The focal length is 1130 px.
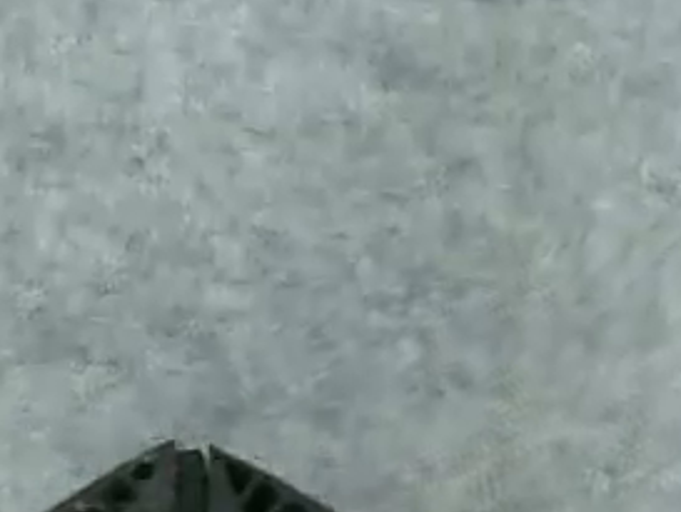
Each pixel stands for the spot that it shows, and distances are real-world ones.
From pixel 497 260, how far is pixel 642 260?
32 millimetres

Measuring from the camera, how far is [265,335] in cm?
19.4

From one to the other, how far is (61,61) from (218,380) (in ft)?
0.20

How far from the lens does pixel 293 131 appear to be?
0.684ft

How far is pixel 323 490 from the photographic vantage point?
0.617 ft

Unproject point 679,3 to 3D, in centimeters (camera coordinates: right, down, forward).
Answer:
(7.3, -5.4, 25.2)

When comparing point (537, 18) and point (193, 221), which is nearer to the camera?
point (193, 221)

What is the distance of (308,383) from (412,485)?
0.03 meters

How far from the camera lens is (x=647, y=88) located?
9.51 inches

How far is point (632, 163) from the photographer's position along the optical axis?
0.23m

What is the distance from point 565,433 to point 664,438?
0.071ft

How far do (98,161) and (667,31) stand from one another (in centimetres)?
12.8

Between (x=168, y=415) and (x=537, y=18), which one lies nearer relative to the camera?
(x=168, y=415)

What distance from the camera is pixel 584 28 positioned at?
24.1 centimetres

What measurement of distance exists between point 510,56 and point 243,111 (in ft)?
0.19

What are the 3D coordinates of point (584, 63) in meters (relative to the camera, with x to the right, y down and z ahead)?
(0.050, -0.039, 0.238)

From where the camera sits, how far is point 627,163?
9.18 inches

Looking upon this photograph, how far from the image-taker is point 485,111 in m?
0.23

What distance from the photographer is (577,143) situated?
0.756ft

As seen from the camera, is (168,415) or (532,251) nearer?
(168,415)

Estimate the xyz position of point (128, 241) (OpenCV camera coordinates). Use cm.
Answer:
(-3.6, -0.3, 19.0)
